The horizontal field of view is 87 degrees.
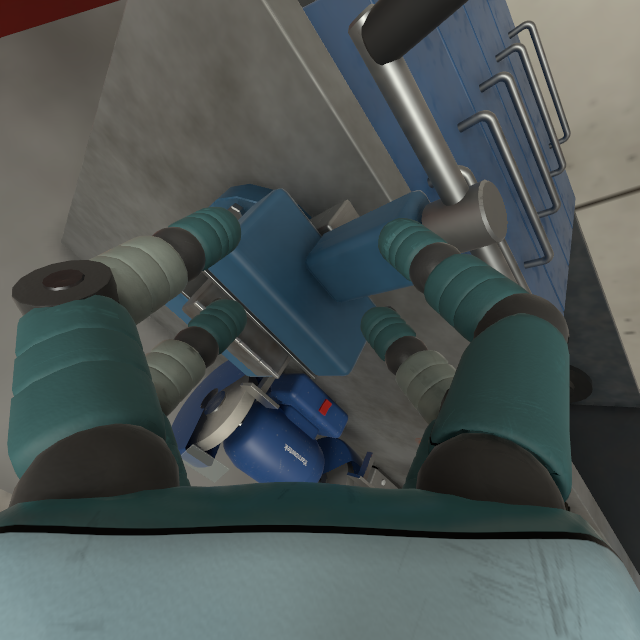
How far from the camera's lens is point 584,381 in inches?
51.88

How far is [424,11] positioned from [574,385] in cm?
163.9

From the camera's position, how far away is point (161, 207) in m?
0.433

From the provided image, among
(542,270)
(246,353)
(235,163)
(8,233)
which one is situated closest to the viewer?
(246,353)

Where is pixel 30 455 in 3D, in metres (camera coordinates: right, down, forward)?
(-0.037, 0.017, 0.043)

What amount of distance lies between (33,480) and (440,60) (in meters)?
0.551

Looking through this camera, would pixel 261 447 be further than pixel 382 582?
Yes

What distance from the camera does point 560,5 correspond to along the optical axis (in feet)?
2.463

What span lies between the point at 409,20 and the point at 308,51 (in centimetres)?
15.7

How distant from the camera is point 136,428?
4.8 centimetres

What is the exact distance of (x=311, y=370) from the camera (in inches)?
9.76

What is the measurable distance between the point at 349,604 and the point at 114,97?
1.428 ft

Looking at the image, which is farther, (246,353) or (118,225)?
(118,225)

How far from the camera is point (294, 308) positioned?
0.205m

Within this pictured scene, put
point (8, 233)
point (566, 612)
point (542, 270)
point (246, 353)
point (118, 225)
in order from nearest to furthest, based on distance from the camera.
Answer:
1. point (566, 612)
2. point (246, 353)
3. point (118, 225)
4. point (542, 270)
5. point (8, 233)

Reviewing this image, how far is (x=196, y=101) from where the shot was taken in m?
0.289

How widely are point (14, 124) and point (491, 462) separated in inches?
38.84

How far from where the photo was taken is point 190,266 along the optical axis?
9.3 cm

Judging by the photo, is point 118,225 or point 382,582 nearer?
point 382,582

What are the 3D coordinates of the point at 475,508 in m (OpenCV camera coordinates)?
(0.017, 0.021, 0.038)

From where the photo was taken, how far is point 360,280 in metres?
0.196

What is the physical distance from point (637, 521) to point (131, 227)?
1658 mm

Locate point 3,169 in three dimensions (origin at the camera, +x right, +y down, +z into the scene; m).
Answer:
(-0.616, -0.293, 0.657)
